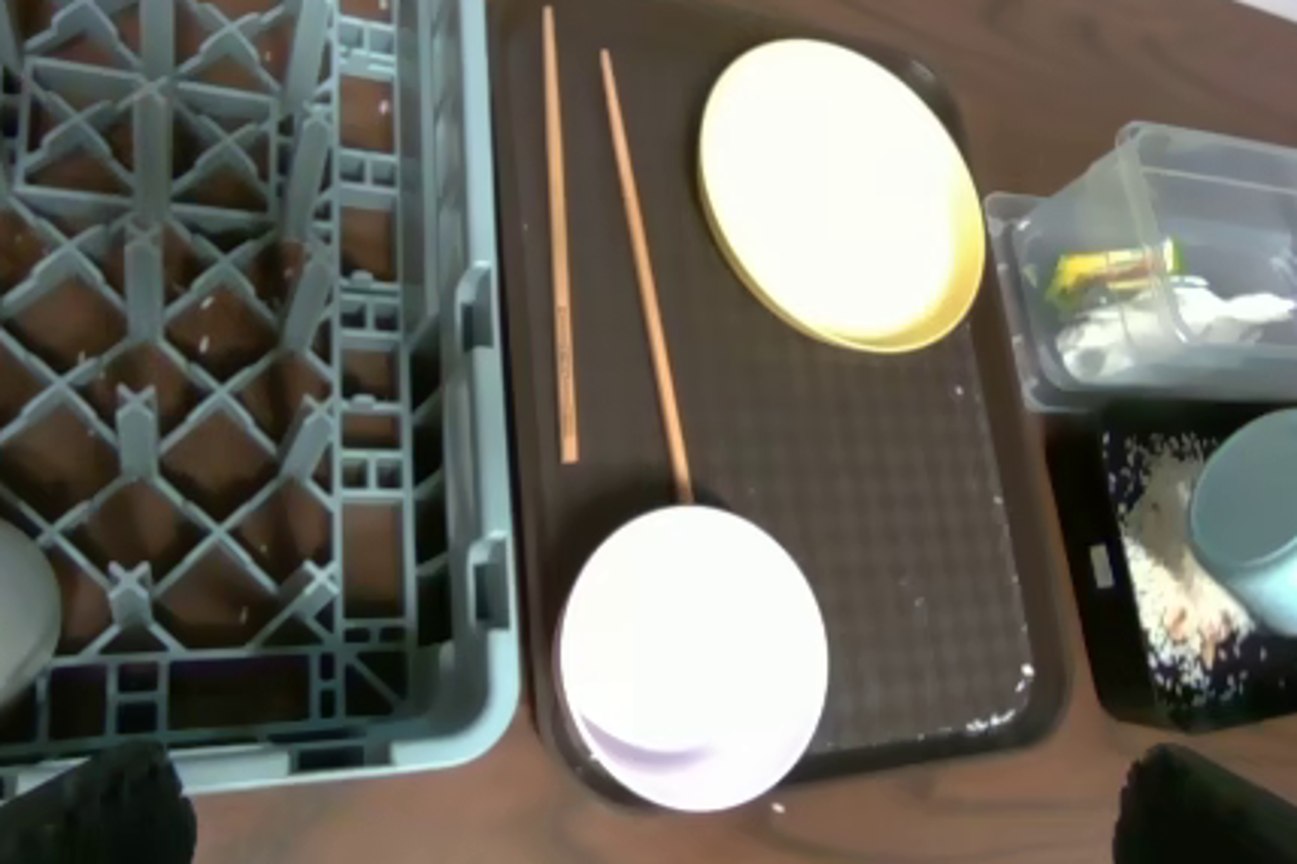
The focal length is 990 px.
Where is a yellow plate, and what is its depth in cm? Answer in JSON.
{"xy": [837, 192], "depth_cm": 54.6}
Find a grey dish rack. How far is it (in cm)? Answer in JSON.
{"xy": [83, 265], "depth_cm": 36.5}
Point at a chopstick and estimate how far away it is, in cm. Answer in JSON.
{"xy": [628, 192], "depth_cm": 49.0}
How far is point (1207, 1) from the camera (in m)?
0.78
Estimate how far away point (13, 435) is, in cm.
34.5
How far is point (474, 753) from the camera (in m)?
0.30
